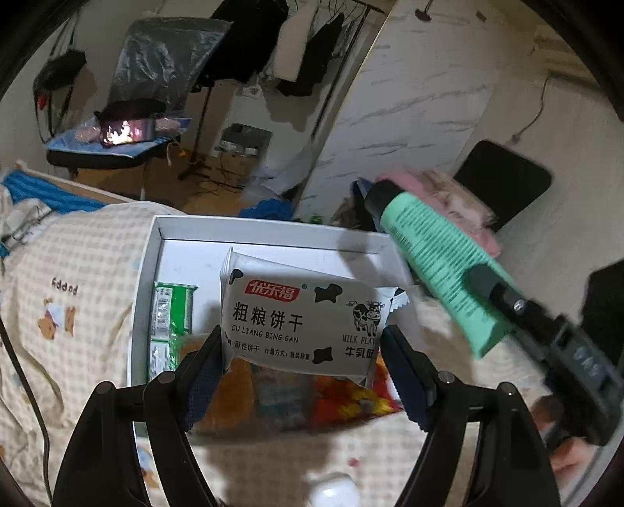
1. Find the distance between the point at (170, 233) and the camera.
20.8cm
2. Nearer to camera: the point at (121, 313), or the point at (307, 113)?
the point at (121, 313)
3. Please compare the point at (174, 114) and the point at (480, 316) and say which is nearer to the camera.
the point at (480, 316)
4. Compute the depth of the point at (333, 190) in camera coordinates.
115.8cm
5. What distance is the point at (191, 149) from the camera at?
130.3cm
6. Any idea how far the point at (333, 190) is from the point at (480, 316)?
112.4cm
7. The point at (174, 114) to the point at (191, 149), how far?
72.8cm
